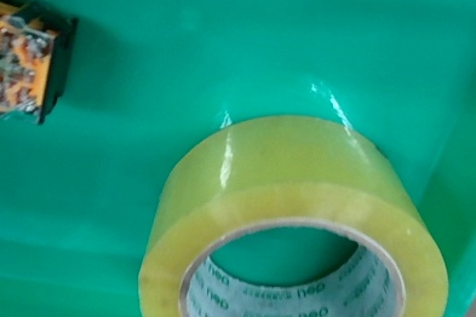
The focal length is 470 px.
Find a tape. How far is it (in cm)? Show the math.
Pixel: (271, 172)
Edges: (139, 294), (420, 220)
Apparent size = √((420 − 139)² + (294 − 220)²) = 291 px
Real size ≈ 10.0 cm
Depth = focal length × real size ÷ apparent size = 470 × 10.0 ÷ 291 = 16.2 cm
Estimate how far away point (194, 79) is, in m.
0.179
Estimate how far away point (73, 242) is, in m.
0.225
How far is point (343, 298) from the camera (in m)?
0.208
